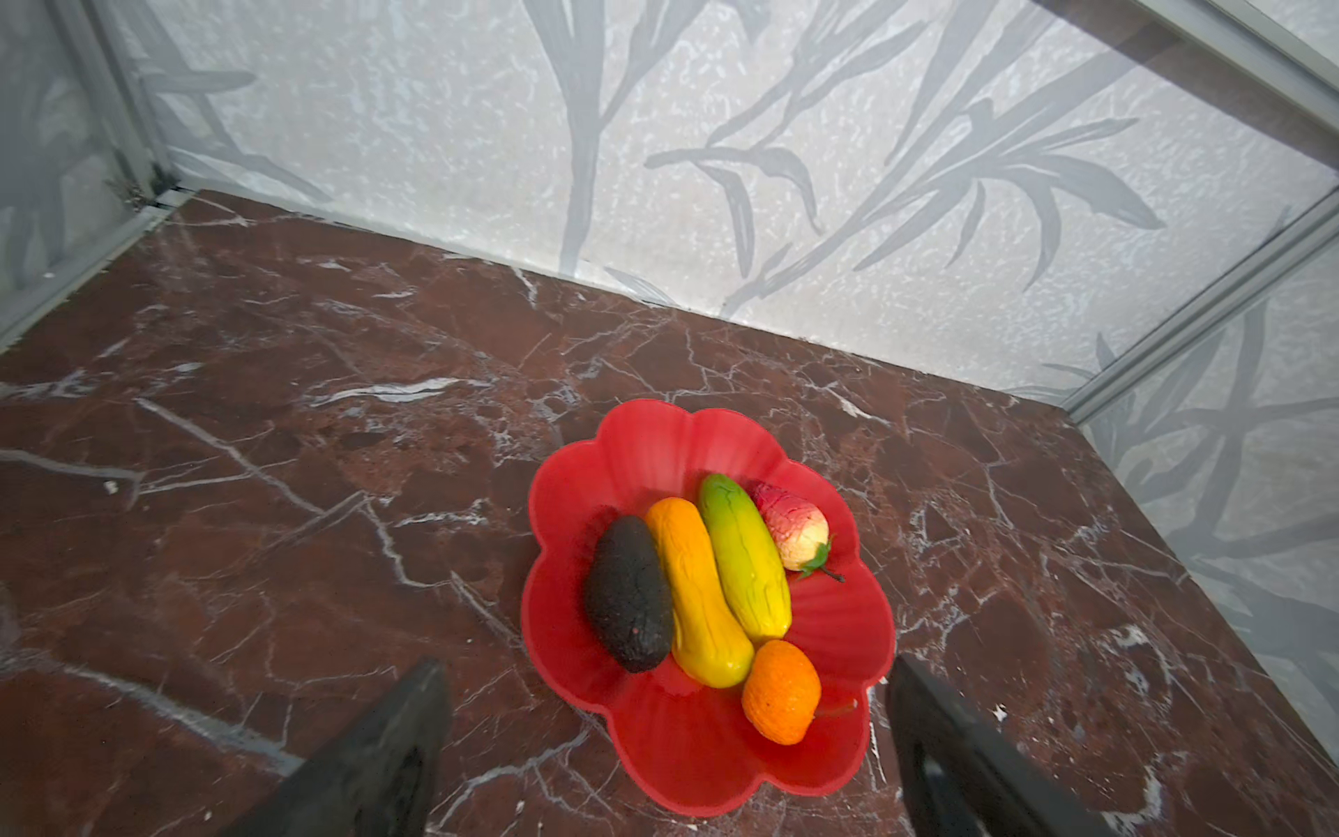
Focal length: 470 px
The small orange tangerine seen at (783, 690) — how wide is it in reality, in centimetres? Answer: Around 4.1 centimetres, I'd say.
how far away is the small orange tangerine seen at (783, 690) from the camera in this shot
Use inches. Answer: 10.5 inches.
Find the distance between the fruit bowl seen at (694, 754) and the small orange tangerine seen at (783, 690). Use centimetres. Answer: Roughly 5.9 centimetres in a straight line.
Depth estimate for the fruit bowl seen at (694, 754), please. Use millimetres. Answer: About 260 millimetres.
